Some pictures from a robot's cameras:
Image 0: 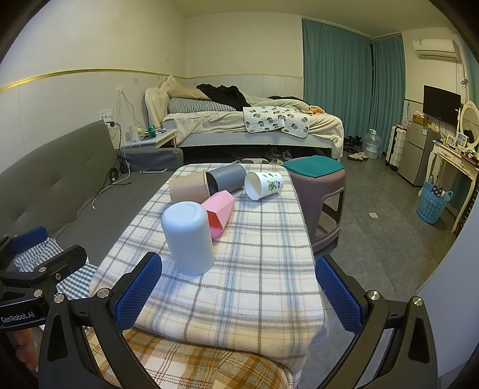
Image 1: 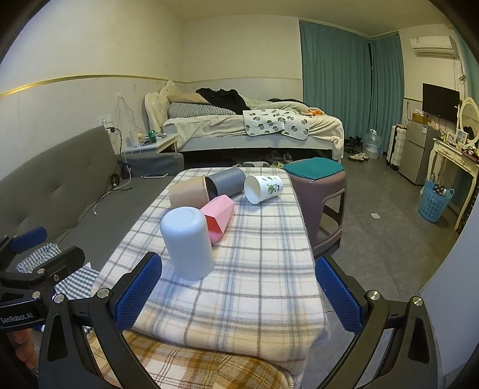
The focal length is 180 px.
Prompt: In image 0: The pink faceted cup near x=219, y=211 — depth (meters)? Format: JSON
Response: {"estimate_m": 0.331}

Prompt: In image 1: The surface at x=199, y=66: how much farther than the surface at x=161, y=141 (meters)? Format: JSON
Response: {"estimate_m": 1.189}

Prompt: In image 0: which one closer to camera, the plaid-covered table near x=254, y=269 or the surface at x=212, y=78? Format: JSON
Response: {"estimate": "plaid-covered table near x=254, y=269"}

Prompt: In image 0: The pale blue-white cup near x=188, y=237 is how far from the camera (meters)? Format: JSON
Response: {"estimate_m": 0.234}

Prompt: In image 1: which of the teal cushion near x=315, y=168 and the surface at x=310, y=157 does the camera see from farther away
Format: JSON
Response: {"estimate": "surface at x=310, y=157"}

